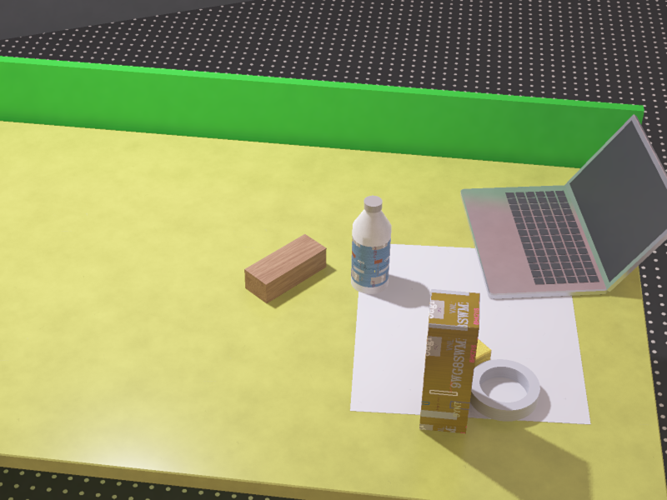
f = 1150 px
- estimated depth of the laptop at column 573, row 223 (m): 2.09
- the block at column 285, row 268 depth (m): 1.93
- lens-to-box at column 449, row 360 distance (m): 1.62
- the surface at column 304, row 322 vs the surface at column 278, row 150 farther: surface at column 278, row 150
- the surface at column 433, row 367 depth from viewpoint (m): 1.63
